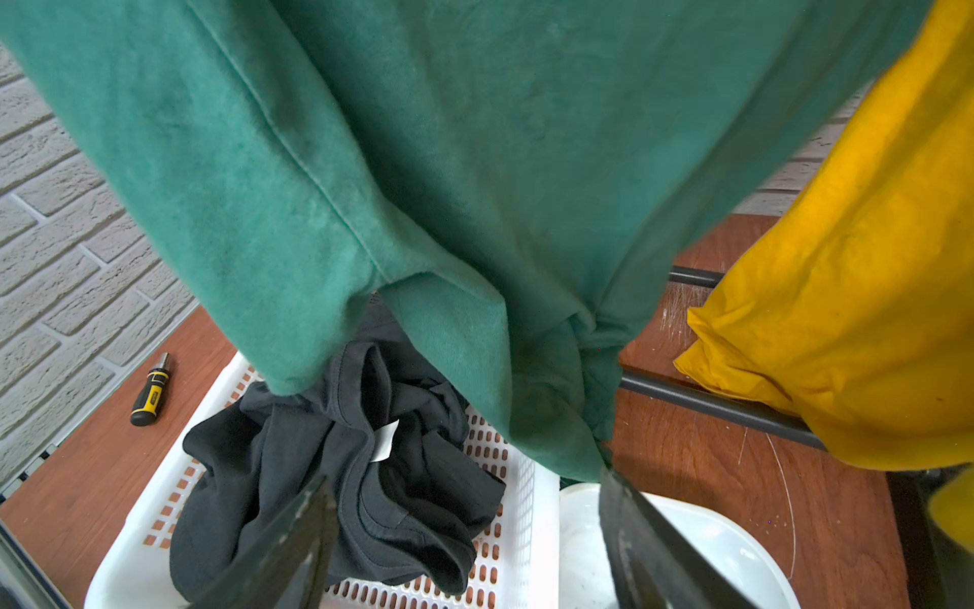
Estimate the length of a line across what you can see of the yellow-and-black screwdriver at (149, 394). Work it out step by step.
Physical span ≈ 10.8 cm
Opposite edges: (140, 426), (162, 355)
Span in the image = √((162 - 140)² + (426 - 355)²) = 74 px
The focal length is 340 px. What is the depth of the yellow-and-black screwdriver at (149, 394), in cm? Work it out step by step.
Depth = focal length · physical span / span in the image = 340 · 10.8 / 74 = 49.6 cm
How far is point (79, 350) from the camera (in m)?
0.58
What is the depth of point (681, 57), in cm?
14.2
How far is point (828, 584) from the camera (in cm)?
26.2
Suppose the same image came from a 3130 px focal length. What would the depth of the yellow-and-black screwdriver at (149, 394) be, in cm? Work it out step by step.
Depth = focal length · physical span / span in the image = 3130 · 10.8 / 74 = 456.8 cm
